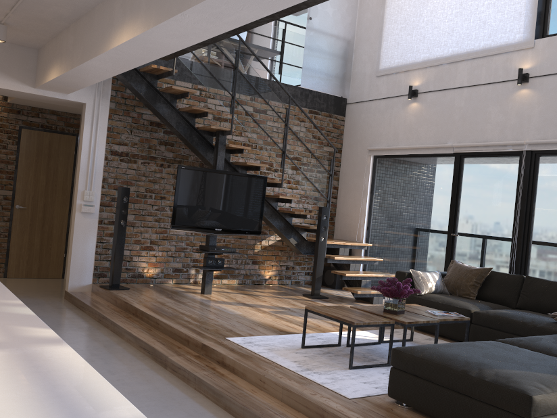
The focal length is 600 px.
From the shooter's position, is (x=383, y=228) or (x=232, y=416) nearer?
(x=232, y=416)

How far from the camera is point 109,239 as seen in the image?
7.48m

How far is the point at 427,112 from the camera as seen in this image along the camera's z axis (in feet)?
26.0

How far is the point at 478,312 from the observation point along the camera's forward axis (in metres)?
5.55

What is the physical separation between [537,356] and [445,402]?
0.79 m

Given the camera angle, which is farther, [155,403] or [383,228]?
[383,228]

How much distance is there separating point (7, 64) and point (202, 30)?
12.7 ft

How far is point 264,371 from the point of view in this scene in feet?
13.7

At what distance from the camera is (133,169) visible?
24.9ft

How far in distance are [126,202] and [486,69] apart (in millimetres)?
4610

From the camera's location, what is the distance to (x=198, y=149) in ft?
24.8

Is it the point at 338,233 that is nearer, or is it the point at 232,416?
the point at 232,416

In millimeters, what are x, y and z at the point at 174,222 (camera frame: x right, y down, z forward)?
(-1186, 151, 6921)

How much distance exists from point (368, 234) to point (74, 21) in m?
4.99

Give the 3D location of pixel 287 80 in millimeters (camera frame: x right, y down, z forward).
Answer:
(170, -2365, 11006)

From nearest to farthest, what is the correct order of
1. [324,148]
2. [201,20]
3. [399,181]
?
[201,20], [399,181], [324,148]

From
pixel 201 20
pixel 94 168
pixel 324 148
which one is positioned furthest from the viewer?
pixel 324 148

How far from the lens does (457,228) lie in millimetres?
7458

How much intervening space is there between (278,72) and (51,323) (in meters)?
4.77

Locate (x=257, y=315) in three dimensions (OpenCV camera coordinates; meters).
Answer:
(-0.22, 1.11, 6.26)

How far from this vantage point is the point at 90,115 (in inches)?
287

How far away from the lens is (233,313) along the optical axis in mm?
6257

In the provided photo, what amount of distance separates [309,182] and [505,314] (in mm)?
3271
